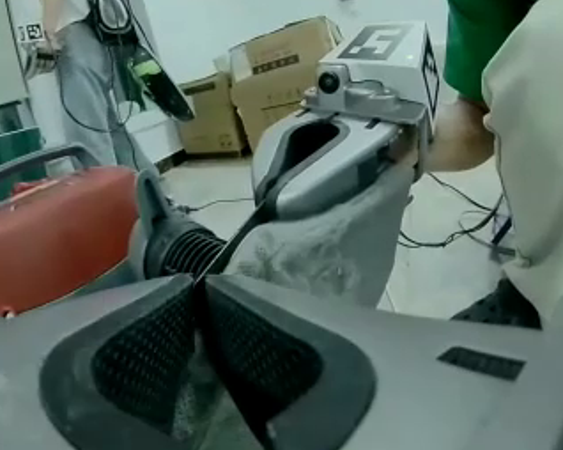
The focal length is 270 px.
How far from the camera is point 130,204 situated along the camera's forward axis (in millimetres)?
190

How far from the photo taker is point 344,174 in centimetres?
16.6

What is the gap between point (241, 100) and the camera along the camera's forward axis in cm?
132.4

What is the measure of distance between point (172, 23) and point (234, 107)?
919 mm

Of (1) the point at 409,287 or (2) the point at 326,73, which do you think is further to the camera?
(1) the point at 409,287

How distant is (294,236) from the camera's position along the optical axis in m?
0.149

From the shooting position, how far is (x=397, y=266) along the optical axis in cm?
69.6

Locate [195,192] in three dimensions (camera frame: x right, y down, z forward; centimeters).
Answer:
(-41.8, -15.2, 127.9)

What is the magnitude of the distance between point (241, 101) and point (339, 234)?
136.7cm

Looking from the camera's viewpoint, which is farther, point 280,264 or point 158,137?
point 158,137

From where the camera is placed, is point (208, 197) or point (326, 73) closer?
point (326, 73)

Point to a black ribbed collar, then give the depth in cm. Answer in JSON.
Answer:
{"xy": [183, 252], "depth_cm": 17.0}

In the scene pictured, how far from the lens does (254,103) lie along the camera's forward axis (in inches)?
51.49

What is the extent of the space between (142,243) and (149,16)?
190.8 centimetres

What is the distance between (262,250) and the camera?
14.8 centimetres

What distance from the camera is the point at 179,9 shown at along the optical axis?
4.842 feet

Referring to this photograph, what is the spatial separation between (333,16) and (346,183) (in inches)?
107.65

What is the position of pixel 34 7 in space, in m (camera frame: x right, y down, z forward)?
(-1.232, -1.083, 0.671)
